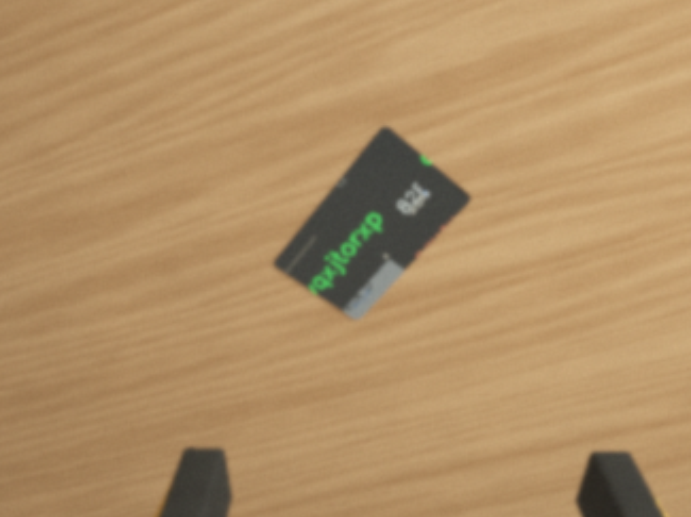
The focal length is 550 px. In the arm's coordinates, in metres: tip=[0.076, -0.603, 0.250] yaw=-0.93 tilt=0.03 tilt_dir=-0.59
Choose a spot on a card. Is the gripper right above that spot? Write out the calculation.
Card: pixel (373, 224)
Spot straight below the gripper: (373, 215)
Error right in the image: about 0.000 m
Error up in the image: about -0.005 m
Image right, in the arm's axes = (cos(yaw), sin(yaw)) = (cos(-0.93), sin(-0.93)) = (0.598, -0.802)
Image up, in the arm's axes = (-sin(yaw), cos(yaw)) = (0.802, 0.598)
Move = error right * image right + error up * image up = 0.000 * (0.598, -0.802) + (-0.005) * (0.802, 0.598) = (-0.004, -0.003) m
Goal = tip + move = (0.076, -0.603) + (-0.004, -0.003) = (0.072, -0.606) m
Length of the move = sqrt((-0.004)^2 + (-0.003)^2) = 0.005 m
Lined up (within 0.02 m)? 0.005 < 0.02, so yes
